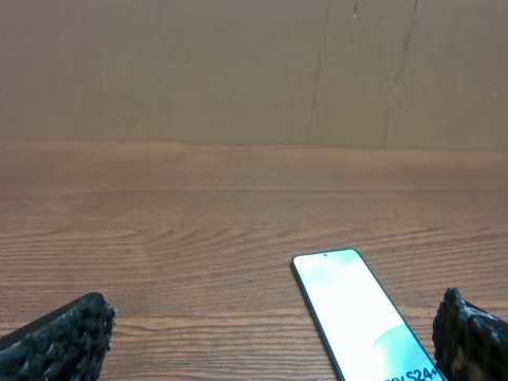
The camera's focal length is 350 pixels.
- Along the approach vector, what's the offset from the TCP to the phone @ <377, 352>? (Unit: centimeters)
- 11.3cm
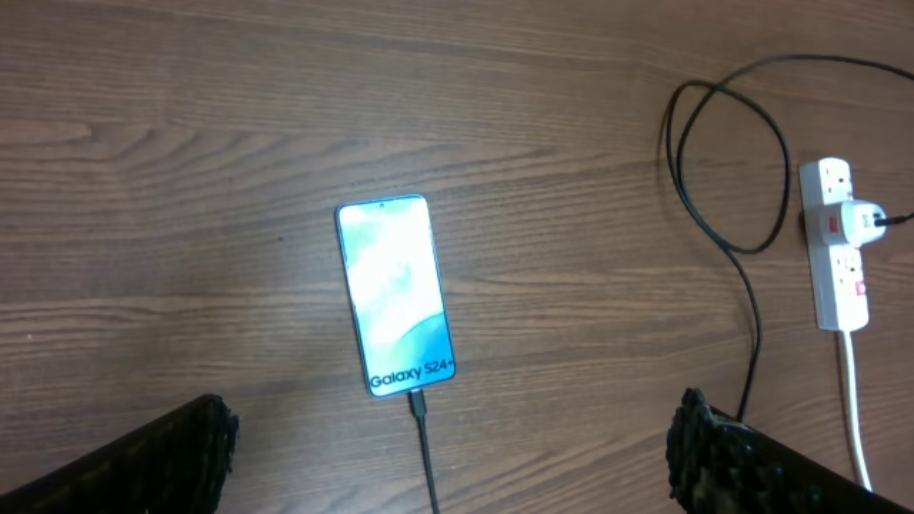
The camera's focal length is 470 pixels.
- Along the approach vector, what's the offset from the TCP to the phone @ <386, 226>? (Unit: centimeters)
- 28.2cm
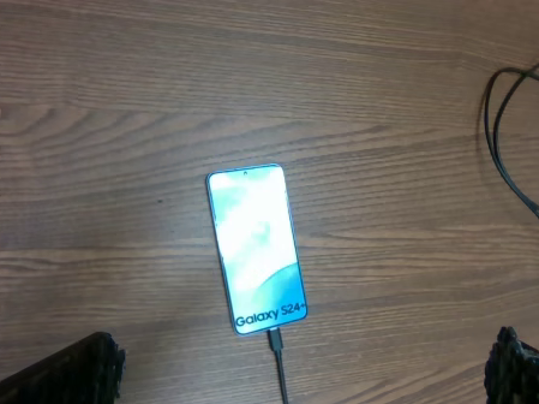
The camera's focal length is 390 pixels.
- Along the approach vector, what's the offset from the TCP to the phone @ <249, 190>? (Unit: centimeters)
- 28.2cm
